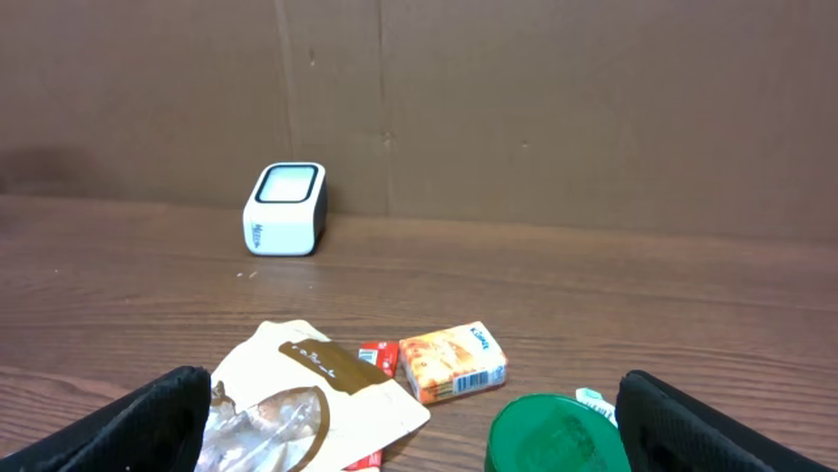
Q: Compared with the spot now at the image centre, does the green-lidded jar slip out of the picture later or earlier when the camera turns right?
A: later
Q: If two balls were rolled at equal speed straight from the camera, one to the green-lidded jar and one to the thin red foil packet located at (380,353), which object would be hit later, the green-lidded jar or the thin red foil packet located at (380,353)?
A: the thin red foil packet
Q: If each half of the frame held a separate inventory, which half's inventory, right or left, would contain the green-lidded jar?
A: right
